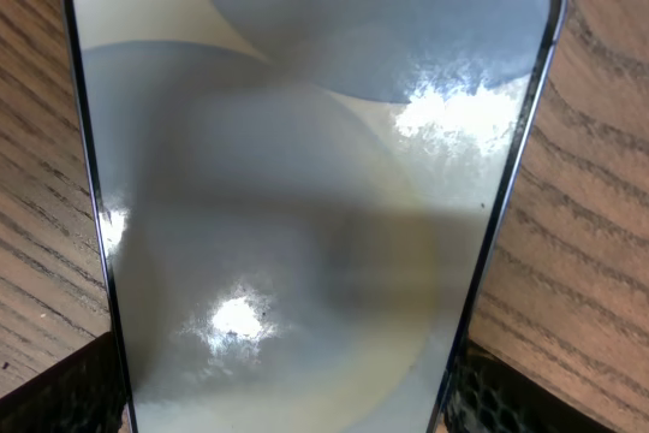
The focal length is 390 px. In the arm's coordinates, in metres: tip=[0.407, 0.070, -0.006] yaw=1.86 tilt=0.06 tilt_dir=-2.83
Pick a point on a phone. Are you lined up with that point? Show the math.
Phone: pixel (305, 126)
Spot straight below the gripper: (288, 355)
Offset right in the picture ≈ 0.003 m
Offset up in the picture ≈ 0.056 m
Picture right, in the arm's axes = (cos(yaw), sin(yaw)) = (cos(1.86), sin(1.86)) = (-0.285, 0.958)
Picture up, in the arm's axes = (-sin(yaw), cos(yaw)) = (-0.958, -0.285)
Move = offset right × picture right + offset up × picture up = 0.003 × (-0.285, 0.958) + 0.056 × (-0.958, -0.285) = (-0.055, -0.013) m
New position = tip + move = (0.407, 0.070) + (-0.055, -0.013) = (0.352, 0.057) m
Distance to move = √((-0.055)² + (-0.013)²) = 0.057 m
Lined up (within 0.02 m)? 0.057 ≥ 0.02, so no
